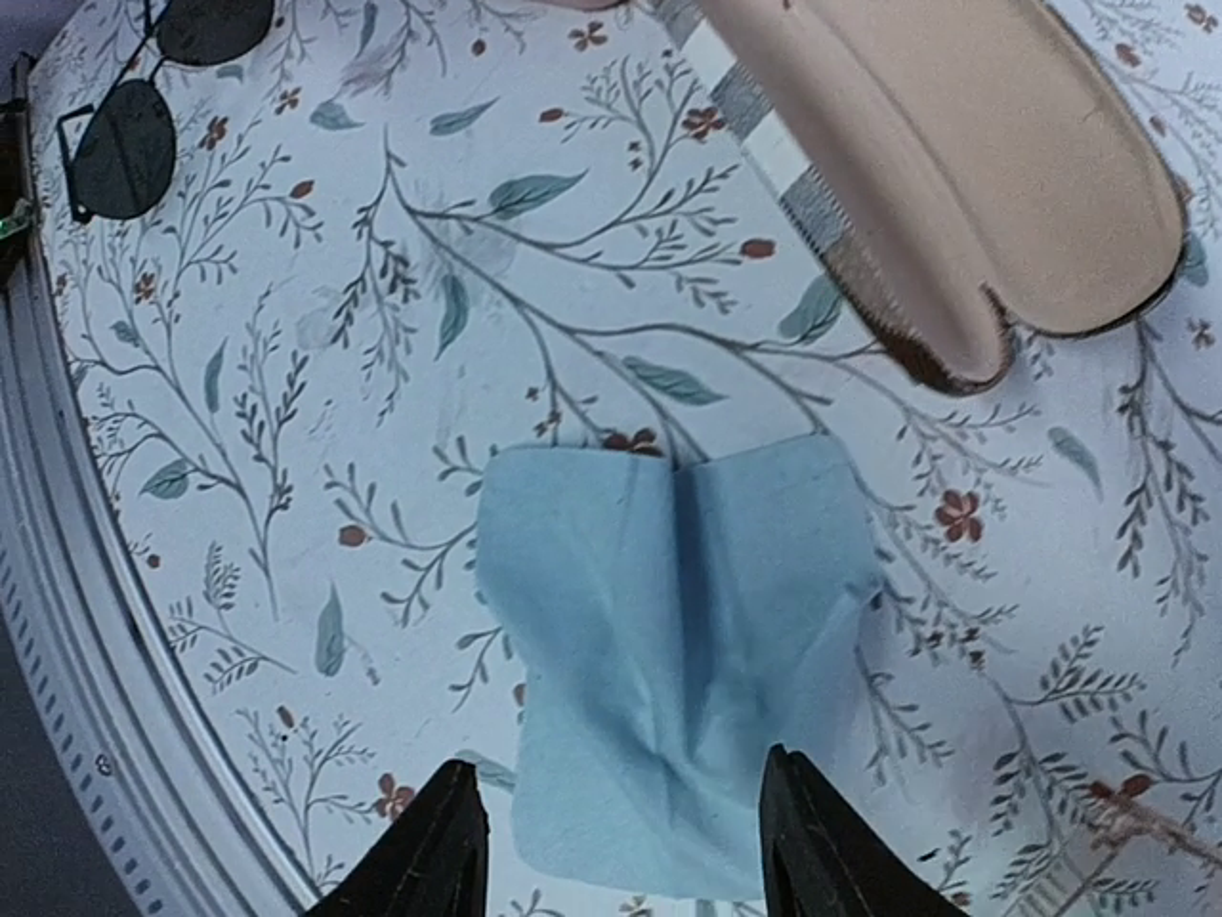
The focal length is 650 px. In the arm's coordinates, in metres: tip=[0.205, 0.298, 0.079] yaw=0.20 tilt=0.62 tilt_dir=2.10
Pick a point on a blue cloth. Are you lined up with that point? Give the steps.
Blue cloth: at (676, 610)
Where the gripper would land if it went straight down: (682, 695)
Error right in the image ≈ -0.002 m
Error up in the image ≈ 0.023 m
Image right, in the arm's axes = (cos(yaw), sin(yaw)) = (cos(0.20), sin(0.20)) = (0.980, 0.199)
Image up, in the arm's axes = (-sin(yaw), cos(yaw)) = (-0.199, 0.980)
Move = error right * image right + error up * image up = -0.002 * (0.980, 0.199) + 0.023 * (-0.199, 0.980) = (-0.007, 0.022) m
Goal = tip + move = (0.205, 0.298) + (-0.007, 0.022) = (0.198, 0.320) m
Distance to move = sqrt((-0.007)^2 + 0.022^2) = 0.023 m
Lined up (within 0.02 m)? 0.023 >= 0.02, so no
